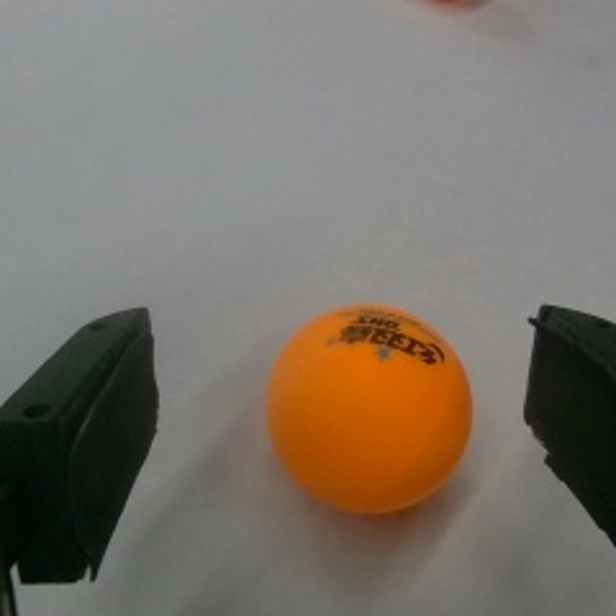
The ball is approximately 3.8 cm in width.
As far as I can tell, the ball is 9.4 cm from the camera.
